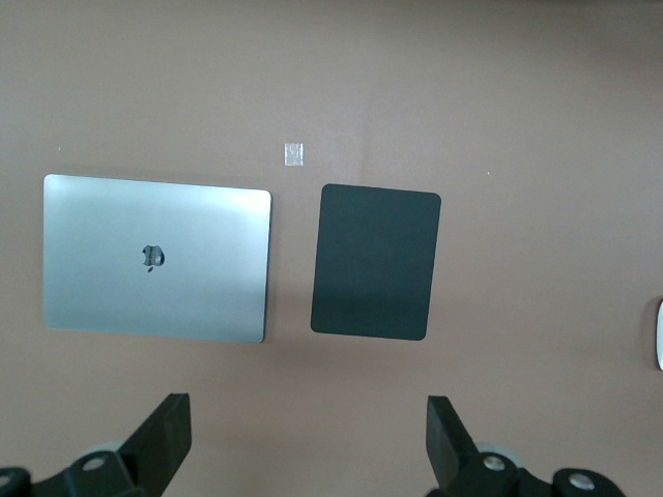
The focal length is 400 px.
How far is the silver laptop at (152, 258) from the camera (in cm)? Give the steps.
Real size ≈ 30.4 cm
Endpoints: (44, 250), (267, 267)
Apparent size = √((267 − 44)² + (267 − 250)²) = 224 px
Depth = focal length × real size / apparent size = 400 × 30.4 / 224 = 54.3 cm
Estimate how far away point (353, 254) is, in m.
0.55
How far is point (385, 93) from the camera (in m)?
0.53
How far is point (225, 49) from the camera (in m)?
0.52
